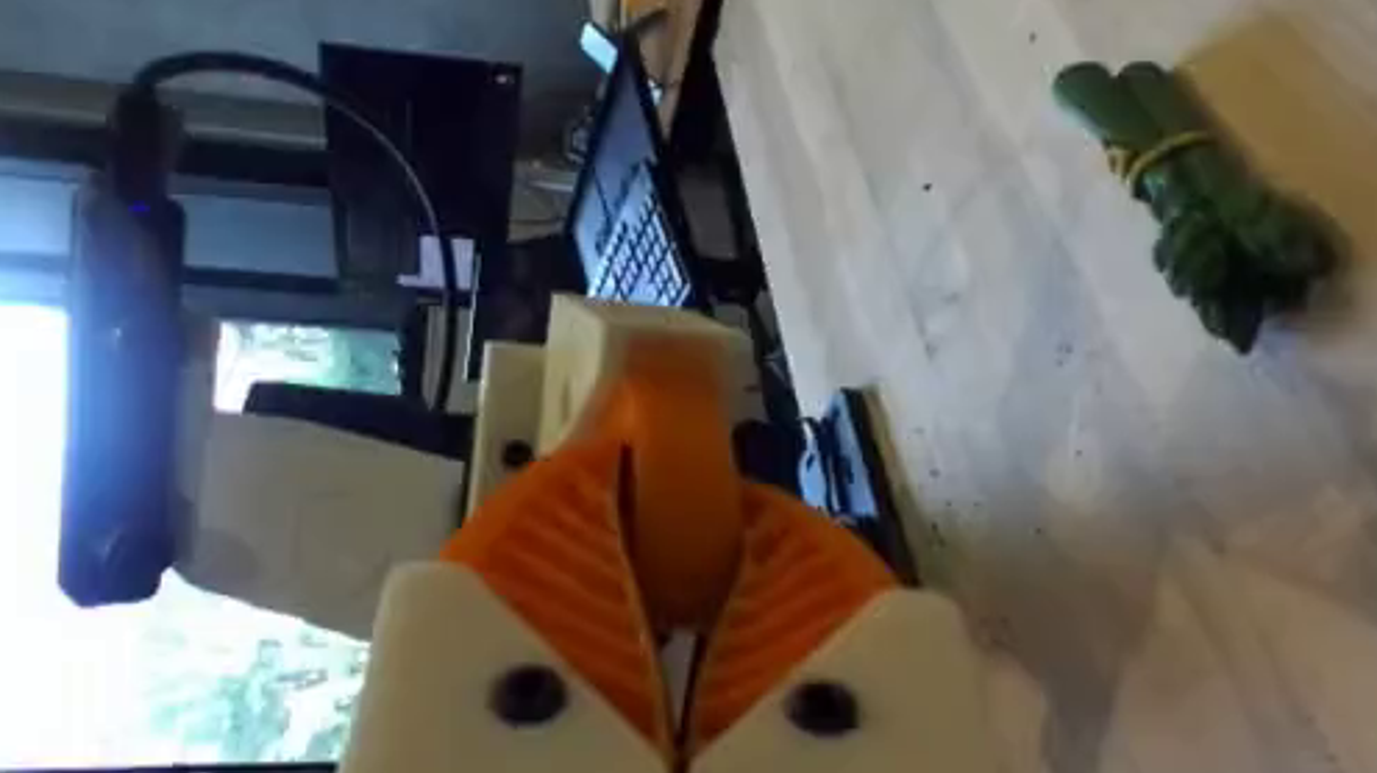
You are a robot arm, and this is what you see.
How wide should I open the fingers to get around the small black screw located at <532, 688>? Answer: roughly 0.4 inches
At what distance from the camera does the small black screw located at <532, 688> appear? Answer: roughly 5.9 inches
